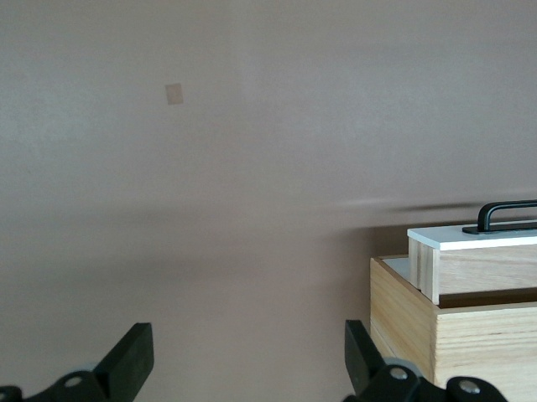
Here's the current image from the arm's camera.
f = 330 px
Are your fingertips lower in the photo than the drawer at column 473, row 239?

yes

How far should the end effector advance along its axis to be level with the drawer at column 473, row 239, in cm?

20.1 cm

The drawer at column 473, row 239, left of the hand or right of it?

right

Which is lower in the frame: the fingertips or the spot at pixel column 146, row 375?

the spot at pixel column 146, row 375

